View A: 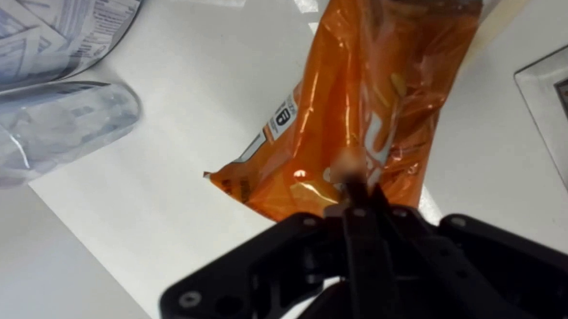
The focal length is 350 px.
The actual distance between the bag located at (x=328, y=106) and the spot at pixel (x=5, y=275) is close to 263 mm.
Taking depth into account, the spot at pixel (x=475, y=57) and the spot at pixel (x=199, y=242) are 241 mm apart.
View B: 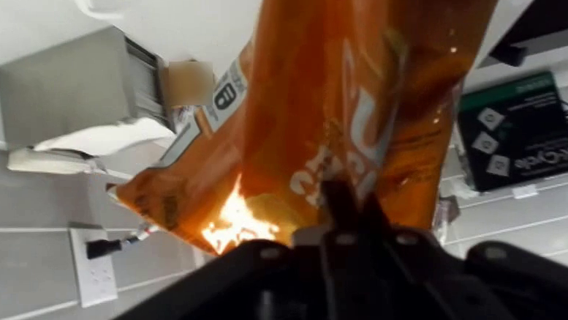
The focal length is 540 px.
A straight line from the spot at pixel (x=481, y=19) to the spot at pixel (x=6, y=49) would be 597 mm long.
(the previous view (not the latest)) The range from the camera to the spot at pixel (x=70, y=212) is 307 mm.
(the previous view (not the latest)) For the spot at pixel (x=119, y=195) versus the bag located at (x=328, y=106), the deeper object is the spot at pixel (x=119, y=195).
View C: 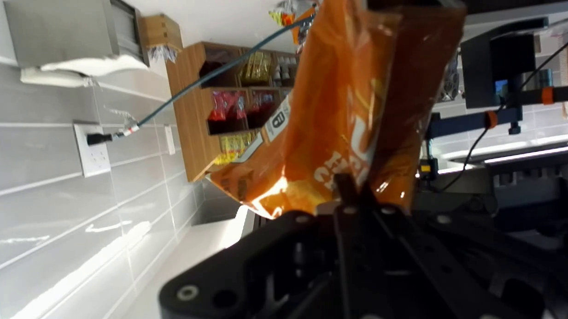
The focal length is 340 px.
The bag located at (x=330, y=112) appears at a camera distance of 158 mm.
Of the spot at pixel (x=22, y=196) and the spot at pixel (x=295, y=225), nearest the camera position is the spot at pixel (x=295, y=225).
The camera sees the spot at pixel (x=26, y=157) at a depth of 580 mm.
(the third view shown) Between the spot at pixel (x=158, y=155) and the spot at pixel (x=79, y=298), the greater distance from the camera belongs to the spot at pixel (x=158, y=155).
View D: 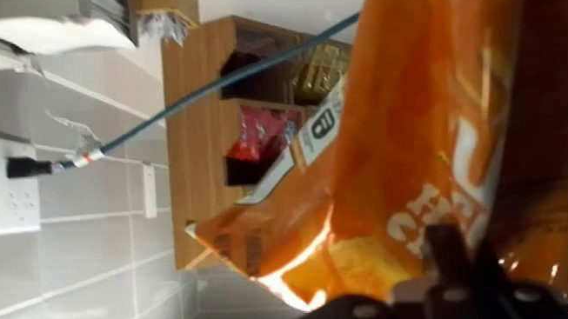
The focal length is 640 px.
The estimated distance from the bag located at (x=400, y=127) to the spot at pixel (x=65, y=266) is 902 mm.
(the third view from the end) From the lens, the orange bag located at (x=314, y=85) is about 159 mm away.
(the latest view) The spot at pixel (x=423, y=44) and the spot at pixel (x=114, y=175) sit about 1120 mm from each other.
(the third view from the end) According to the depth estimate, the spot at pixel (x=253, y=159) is 171 mm from the camera.
